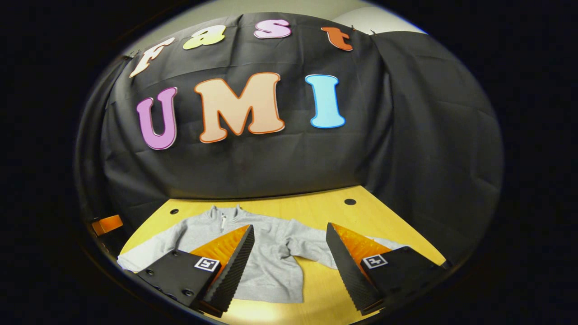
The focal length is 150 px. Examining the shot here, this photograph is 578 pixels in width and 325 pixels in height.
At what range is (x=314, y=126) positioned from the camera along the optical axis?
0.675m

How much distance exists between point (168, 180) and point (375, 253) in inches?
32.59

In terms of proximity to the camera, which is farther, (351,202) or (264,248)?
(351,202)

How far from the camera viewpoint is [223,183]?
0.655 metres

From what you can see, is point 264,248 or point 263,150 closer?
point 264,248

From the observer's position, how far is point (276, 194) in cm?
74.4

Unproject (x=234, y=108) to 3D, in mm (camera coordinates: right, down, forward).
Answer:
(-251, -295, 571)

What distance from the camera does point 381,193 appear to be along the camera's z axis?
0.925m

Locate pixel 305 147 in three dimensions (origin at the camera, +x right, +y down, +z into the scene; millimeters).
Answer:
(78, -100, 690)

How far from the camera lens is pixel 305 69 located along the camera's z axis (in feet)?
1.953

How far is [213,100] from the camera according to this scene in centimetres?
53.1

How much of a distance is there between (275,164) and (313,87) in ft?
1.590

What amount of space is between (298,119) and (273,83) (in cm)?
24.0

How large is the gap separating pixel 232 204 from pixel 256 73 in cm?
75.0

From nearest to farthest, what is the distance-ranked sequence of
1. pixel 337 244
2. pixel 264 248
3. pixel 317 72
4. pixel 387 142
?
pixel 337 244, pixel 264 248, pixel 317 72, pixel 387 142

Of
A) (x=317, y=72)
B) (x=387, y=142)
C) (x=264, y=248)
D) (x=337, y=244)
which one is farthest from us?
(x=387, y=142)

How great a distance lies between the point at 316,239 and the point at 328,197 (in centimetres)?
34.6

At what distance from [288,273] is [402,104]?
3.958 ft

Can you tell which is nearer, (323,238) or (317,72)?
(323,238)

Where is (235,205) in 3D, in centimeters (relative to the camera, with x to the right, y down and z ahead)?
(-27.5, 22.4, 67.4)

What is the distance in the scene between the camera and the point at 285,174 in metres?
0.713

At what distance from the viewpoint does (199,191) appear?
24.42 inches

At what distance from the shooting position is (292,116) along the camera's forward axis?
64.3 cm
